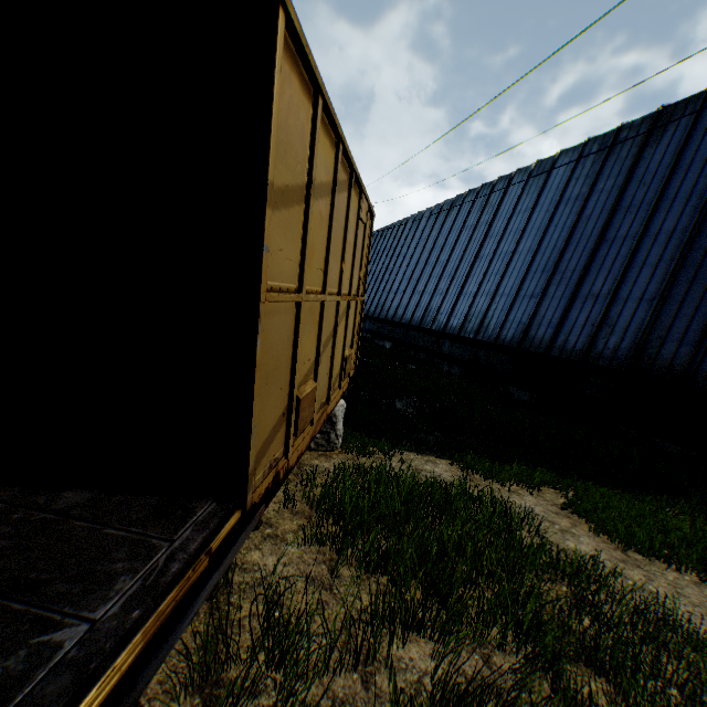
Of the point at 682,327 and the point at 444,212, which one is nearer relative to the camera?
the point at 682,327

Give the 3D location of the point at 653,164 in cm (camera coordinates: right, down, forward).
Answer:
(1031, -651, 1216)

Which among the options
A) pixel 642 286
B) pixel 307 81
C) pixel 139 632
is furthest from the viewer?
pixel 642 286

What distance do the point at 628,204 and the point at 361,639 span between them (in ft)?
51.3

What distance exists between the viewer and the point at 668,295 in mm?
10164

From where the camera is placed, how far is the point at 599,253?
41.8 ft

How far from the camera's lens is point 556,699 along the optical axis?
2.39m

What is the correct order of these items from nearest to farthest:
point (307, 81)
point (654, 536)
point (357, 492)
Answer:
point (307, 81) < point (357, 492) < point (654, 536)

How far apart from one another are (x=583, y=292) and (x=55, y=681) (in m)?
15.2

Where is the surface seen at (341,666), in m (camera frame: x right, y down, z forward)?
(-0.08, 2.10, 2.38)

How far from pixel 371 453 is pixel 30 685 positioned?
5.02 meters

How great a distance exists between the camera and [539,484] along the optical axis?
19.7 ft

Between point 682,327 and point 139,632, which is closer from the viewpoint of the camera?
point 139,632

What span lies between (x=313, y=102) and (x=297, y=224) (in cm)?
96

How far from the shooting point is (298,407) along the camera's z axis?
3355mm

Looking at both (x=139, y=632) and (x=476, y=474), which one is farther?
(x=476, y=474)

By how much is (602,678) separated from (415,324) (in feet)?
68.8

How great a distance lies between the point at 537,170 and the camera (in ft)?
58.2

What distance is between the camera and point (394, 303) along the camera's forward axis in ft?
90.2

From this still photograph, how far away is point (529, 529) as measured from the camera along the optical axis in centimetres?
461

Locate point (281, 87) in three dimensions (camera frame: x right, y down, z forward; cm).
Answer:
(-44, -163, 217)

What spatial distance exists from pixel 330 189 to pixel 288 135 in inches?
51.1

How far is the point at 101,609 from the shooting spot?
153 centimetres
